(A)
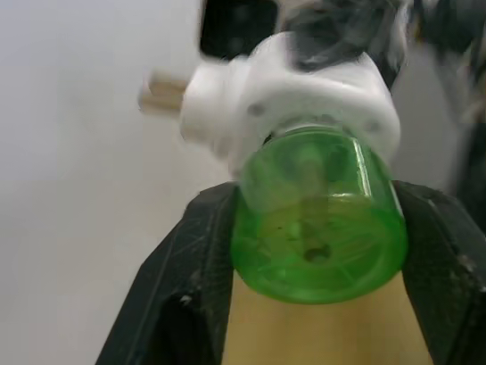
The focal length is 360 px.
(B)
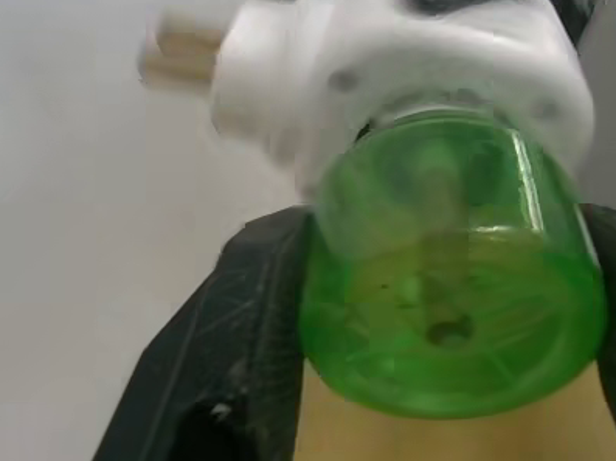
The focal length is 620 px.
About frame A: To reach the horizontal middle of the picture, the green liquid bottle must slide left.
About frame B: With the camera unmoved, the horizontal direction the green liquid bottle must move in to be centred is left.
